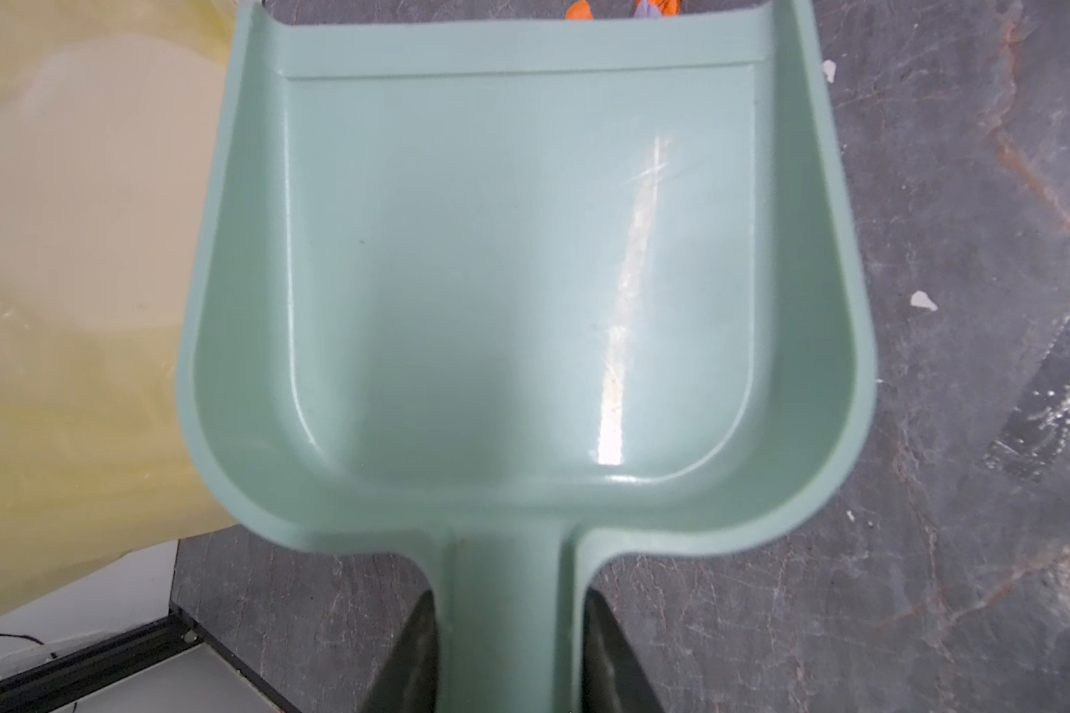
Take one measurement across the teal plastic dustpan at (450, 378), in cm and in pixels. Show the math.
Physical size ≈ 13.6 cm
Opposite edges: (179, 392), (874, 357)
Size in pixels = sqrt((874 - 179)^2 + (392 - 357)^2) = 696 px
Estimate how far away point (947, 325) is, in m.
0.212
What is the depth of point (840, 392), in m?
0.090
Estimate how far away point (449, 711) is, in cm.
7.8
